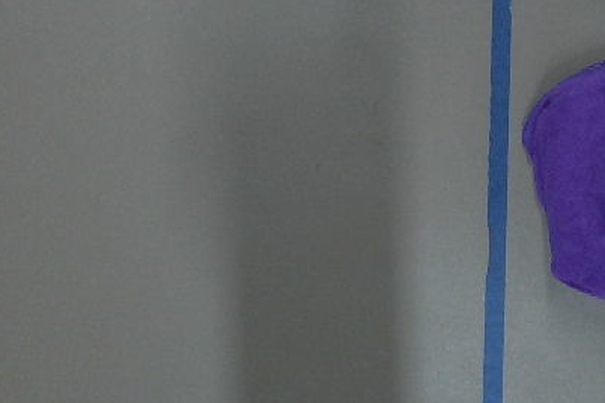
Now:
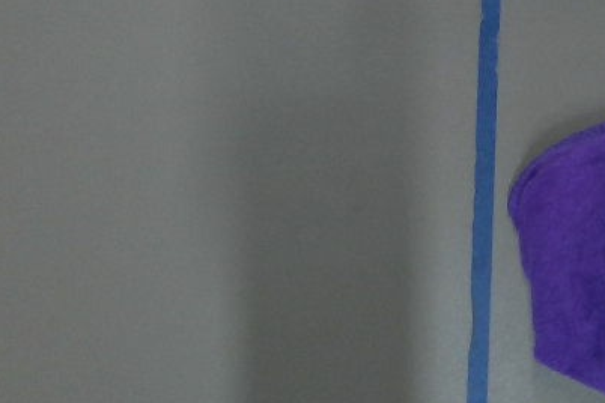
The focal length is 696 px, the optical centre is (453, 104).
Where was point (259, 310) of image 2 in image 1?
[285, 241]
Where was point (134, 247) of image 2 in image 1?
[163, 183]
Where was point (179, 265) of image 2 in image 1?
[207, 199]
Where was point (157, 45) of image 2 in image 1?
out of view
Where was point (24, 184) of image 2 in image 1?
[54, 124]
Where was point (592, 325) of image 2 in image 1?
out of view
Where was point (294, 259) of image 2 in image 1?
[318, 191]
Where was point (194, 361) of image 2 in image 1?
[223, 291]
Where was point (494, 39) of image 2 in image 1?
out of view
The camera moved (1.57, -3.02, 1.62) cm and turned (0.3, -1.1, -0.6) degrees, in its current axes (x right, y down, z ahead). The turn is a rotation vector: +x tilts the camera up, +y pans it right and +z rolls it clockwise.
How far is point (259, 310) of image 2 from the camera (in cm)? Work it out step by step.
Same point in image 1: (285, 241)
Lens distortion: small
With the camera's turn undone = (285, 241) rotated by (-0.3, 1.1, 0.6) degrees = (297, 242)
Disparity in y = 242 - 310 = -68 px
Pixels from centre = 242 - 104 = 138 px
Depth = (focal length · move down - pixels from centre · move ahead) / disparity = (696 · (-3.02) - 138 · 1.62) / (-68) = (-2101.92 - 223.56) / (-68) = -2325.48 / (-68) = 34.2 cm
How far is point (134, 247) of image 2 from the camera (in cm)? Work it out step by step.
Same point in image 1: (163, 183)
Lens distortion: small
With the camera's turn undone = (163, 183) rotated by (-0.3, 1.1, 0.6) degrees = (178, 183)
Disparity in y = 183 - 247 = -64 px
Pixels from centre = 183 - 104 = 79 px
Depth = (focal length · move down - pixels from centre · move ahead) / disparity = (696 · (-3.02) - 79 · 1.62) / (-64) = (-2101.92 - 127.98) / (-64) = -2229.9 / (-64) = 34.8 cm
